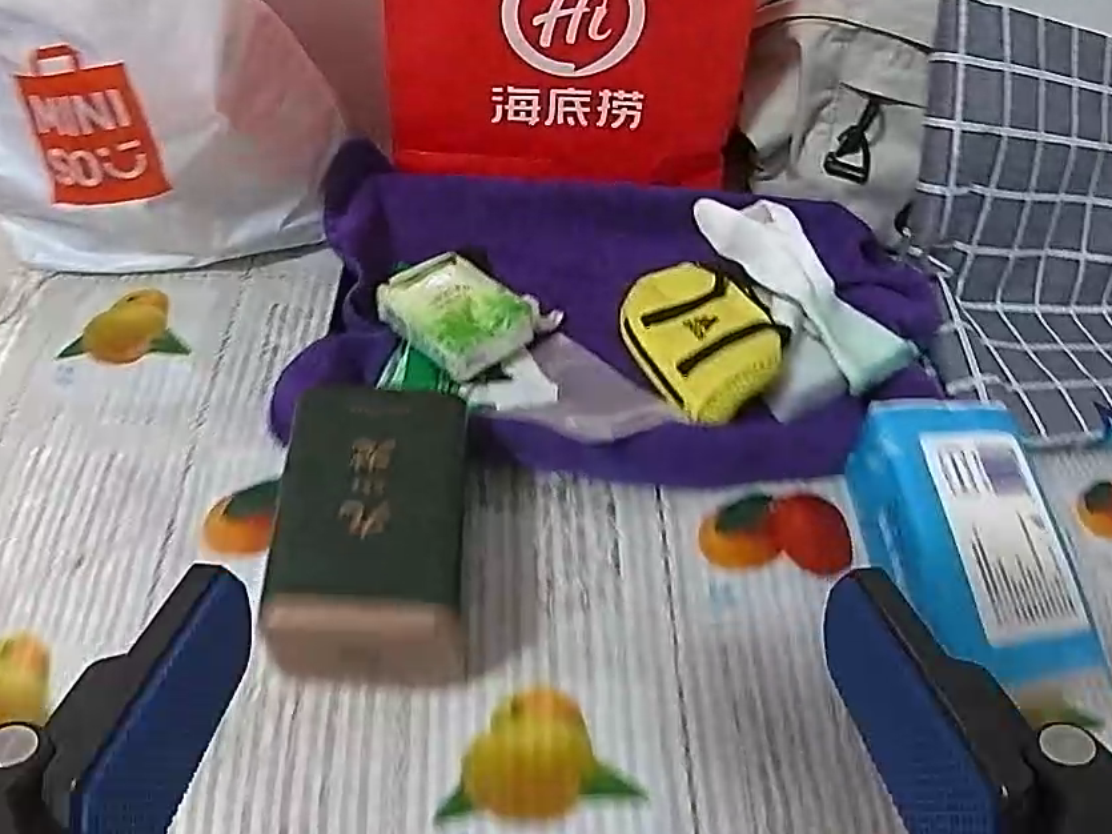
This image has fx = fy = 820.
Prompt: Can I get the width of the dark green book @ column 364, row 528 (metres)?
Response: 0.077 metres.

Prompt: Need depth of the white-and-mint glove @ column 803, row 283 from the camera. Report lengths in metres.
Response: 0.428 metres.

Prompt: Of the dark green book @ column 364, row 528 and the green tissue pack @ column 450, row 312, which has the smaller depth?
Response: The dark green book.

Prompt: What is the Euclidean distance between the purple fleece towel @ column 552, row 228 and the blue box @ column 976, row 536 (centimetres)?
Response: 32.7 centimetres.

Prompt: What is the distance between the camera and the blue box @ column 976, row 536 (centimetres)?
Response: 33.4 centimetres.

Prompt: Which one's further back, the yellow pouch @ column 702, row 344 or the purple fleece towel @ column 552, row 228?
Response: The purple fleece towel.

